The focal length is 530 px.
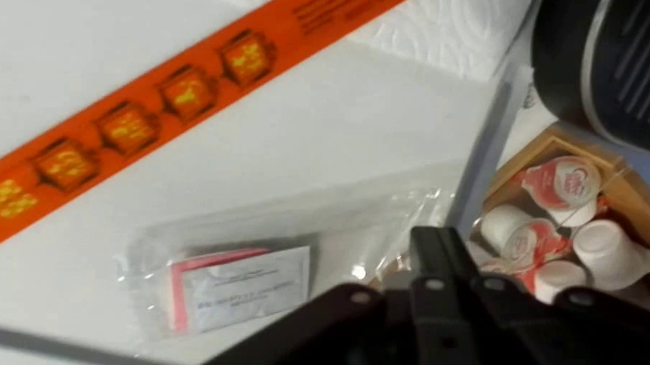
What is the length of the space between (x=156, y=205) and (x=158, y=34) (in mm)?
73

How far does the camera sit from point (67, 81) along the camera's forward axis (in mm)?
195

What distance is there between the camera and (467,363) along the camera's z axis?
0.294 ft

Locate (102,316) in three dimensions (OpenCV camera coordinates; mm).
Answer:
(-104, 63, 245)

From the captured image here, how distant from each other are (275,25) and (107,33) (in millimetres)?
62

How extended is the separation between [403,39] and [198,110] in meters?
0.097

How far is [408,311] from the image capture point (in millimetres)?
121

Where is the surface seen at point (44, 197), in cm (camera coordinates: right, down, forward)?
(-11.0, 0.6, 20.8)

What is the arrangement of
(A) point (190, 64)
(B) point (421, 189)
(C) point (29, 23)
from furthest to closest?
(B) point (421, 189) > (A) point (190, 64) > (C) point (29, 23)

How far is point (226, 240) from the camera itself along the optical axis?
25.4 centimetres

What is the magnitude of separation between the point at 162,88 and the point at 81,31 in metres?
0.033

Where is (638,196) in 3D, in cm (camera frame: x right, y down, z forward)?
(16.5, 0.7, 27.3)

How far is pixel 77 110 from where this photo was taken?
0.202 m

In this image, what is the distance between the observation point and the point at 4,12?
0.178 metres

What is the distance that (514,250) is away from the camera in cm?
29.6

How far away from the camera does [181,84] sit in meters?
0.210

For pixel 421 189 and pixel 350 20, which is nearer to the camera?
pixel 350 20

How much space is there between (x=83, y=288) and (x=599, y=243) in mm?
270

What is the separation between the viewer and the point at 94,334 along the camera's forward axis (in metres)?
0.248

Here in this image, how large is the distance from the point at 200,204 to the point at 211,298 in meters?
0.054

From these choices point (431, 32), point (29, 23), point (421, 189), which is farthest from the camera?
point (421, 189)

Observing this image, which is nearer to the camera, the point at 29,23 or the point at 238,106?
the point at 29,23
